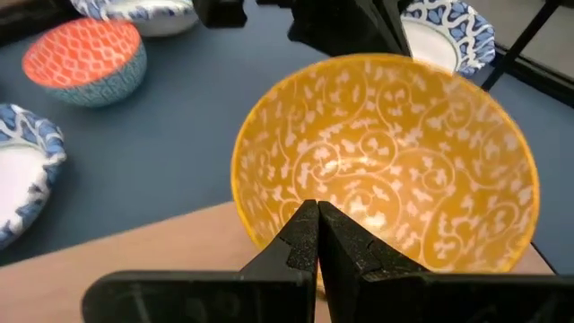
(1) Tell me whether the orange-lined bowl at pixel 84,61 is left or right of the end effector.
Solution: left
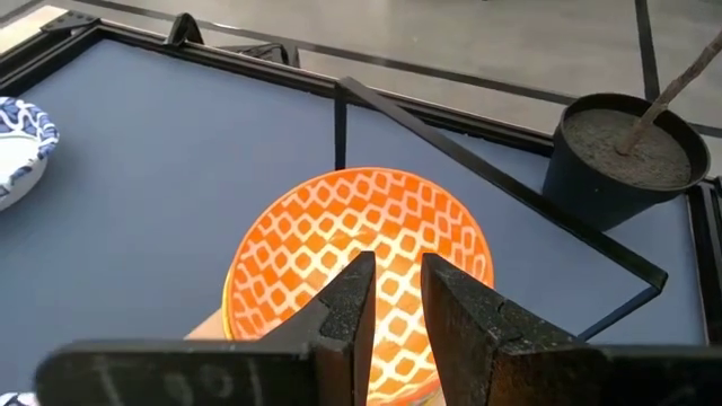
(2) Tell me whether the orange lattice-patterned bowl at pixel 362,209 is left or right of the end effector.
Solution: left
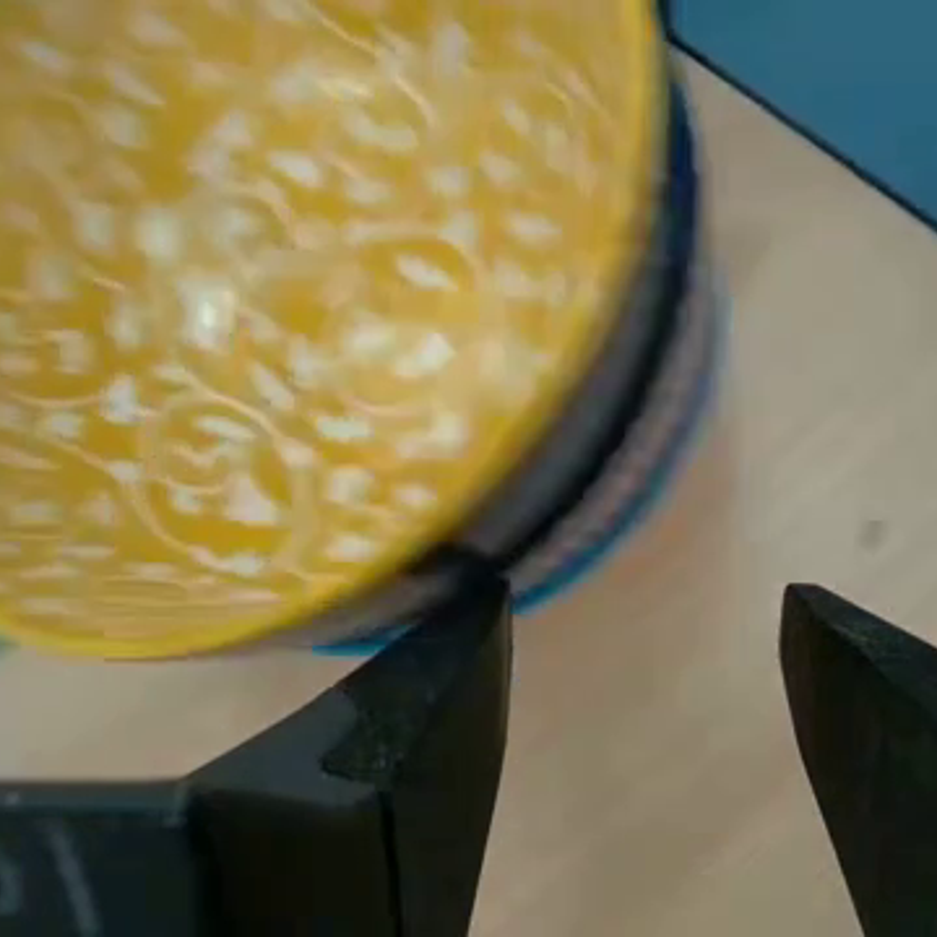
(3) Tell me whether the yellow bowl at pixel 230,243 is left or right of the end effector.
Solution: left
